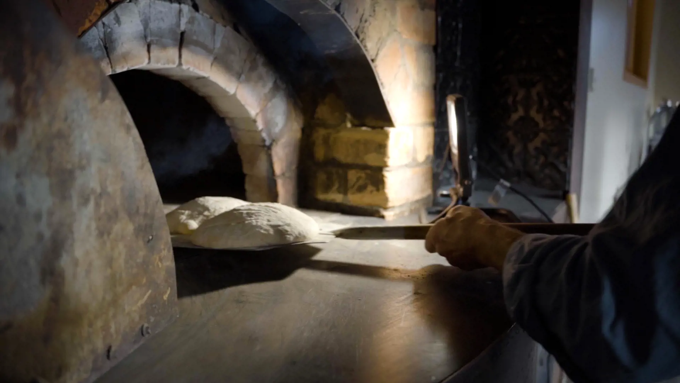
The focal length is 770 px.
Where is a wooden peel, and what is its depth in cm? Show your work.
Position in the image: (423, 229)
Opposite edges: (333, 232), (592, 226)
Apparent size = √((592 − 333)² + (232 − 226)²) = 259 px
True size ≈ 52.8 cm
Depth = focal length × true size ÷ apparent size = 770 × 52.8 ÷ 259 = 157.0 cm
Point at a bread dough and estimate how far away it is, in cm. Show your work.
Position in the image: (255, 227)
Opposite edges: (191, 235), (316, 223)
Apparent size = √((316 − 191)² + (235 − 223)²) = 126 px
True size ≈ 25.3 cm
Depth = focal length × true size ÷ apparent size = 770 × 25.3 ÷ 126 = 154.6 cm
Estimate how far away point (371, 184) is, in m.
2.05
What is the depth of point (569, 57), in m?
2.28
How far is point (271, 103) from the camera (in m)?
2.01
